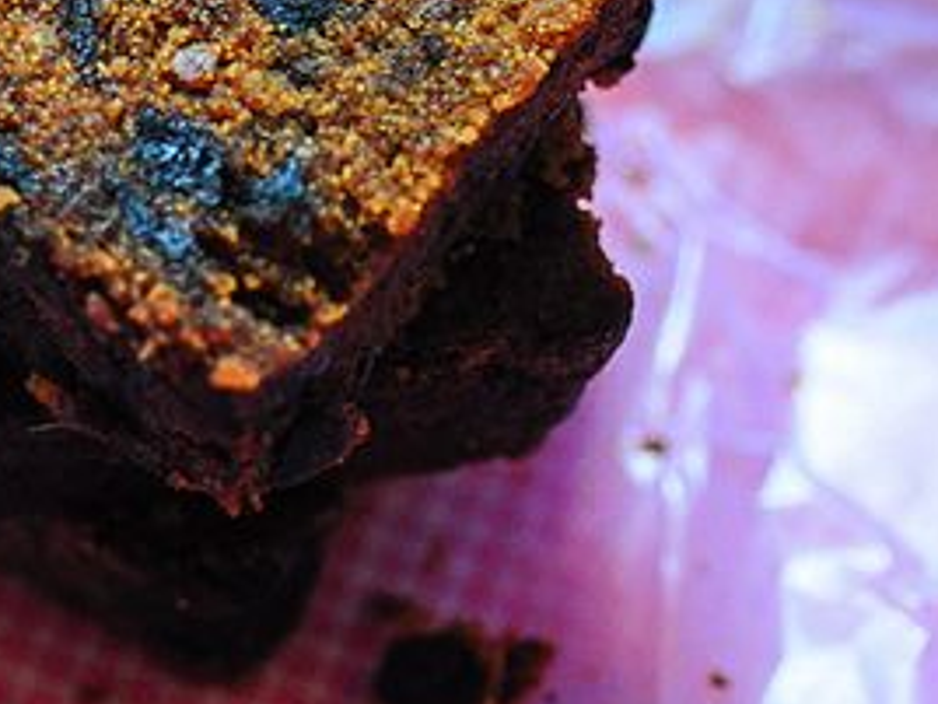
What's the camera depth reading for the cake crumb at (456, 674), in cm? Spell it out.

Forty centimetres

